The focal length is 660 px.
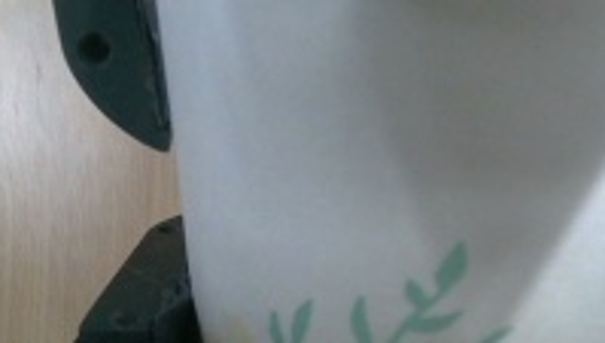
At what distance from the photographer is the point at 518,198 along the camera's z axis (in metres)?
0.049

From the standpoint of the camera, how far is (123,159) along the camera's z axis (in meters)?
0.178

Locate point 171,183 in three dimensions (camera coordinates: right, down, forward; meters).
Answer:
(-0.034, 0.003, 0.176)

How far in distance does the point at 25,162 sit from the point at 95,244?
29mm

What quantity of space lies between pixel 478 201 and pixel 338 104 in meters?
0.013

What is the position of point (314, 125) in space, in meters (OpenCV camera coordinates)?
(0.001, -0.003, 0.050)

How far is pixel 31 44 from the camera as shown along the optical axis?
18.5 centimetres

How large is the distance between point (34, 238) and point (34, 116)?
0.033 metres

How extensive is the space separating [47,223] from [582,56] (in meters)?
0.158

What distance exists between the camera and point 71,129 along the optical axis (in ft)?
0.591

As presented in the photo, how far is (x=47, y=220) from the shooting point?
175 millimetres

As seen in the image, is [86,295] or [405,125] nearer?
[405,125]

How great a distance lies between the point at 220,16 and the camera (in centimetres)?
5.0

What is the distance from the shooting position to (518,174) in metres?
0.048

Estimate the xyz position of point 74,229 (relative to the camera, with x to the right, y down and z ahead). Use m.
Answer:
(-0.059, 0.015, 0.175)

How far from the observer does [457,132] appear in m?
0.047

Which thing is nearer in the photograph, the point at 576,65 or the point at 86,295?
the point at 576,65

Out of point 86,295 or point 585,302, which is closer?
point 585,302

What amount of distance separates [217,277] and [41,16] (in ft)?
0.477

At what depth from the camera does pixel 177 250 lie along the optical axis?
0.089 meters
